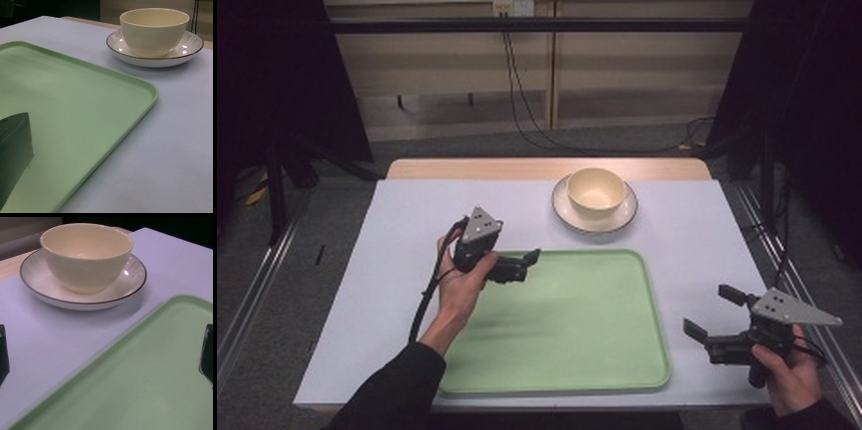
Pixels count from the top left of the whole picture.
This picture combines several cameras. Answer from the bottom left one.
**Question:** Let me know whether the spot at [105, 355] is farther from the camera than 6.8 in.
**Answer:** Yes

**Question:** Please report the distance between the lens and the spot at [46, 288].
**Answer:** Roughly 30.7 cm

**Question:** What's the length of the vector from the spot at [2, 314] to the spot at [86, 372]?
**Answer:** Roughly 14.1 cm

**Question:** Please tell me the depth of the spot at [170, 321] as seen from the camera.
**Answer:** Roughly 28.3 cm

